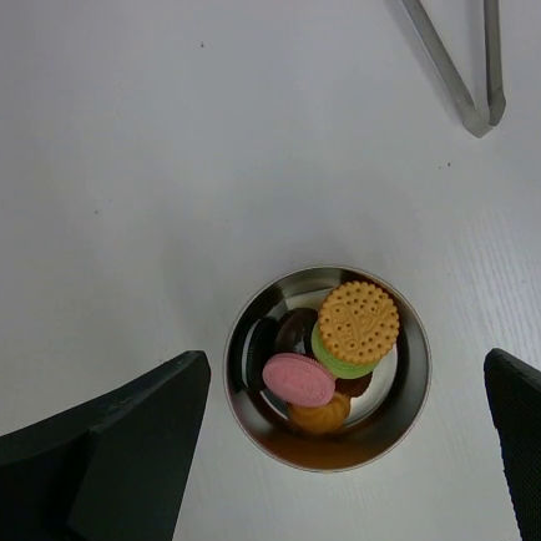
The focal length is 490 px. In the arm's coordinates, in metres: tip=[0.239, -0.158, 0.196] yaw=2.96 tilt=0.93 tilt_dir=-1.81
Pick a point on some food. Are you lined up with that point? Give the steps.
Food: at (359, 317)
Going straight down, the gripper lands at: (329, 346)
Error right in the image: about 0.016 m
Error up in the image: about 0.016 m
Image right, in the arm's axes = (cos(yaw), sin(yaw)) = (cos(2.96), sin(2.96)) = (-0.984, 0.181)
Image up, in the arm's axes = (-sin(yaw), cos(yaw)) = (-0.181, -0.984)
Move = error right * image right + error up * image up = 0.016 * (-0.984, 0.181) + 0.016 * (-0.181, -0.984) = (-0.019, -0.013) m
Goal = tip + move = (0.239, -0.158) + (-0.019, -0.013) = (0.220, -0.171) m
Distance to move = sqrt((-0.019)^2 + (-0.013)^2) = 0.023 m
Lined up (within 0.02 m)? 0.023 >= 0.02, so no
